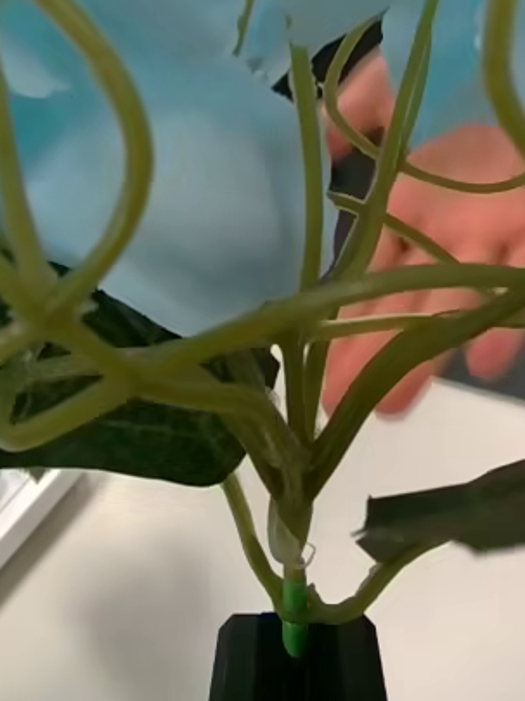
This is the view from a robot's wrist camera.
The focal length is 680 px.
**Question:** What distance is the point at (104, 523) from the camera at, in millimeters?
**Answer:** Approx. 628 mm.

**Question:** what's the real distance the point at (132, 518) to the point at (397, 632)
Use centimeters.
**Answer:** Approx. 26.7 cm.

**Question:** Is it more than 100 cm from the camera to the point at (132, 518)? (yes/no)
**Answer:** No.

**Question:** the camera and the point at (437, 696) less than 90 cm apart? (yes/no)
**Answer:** Yes.

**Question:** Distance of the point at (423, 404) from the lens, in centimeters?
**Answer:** Approx. 54.9 cm.

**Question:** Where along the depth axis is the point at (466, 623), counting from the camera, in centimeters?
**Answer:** Approx. 42.5 cm.

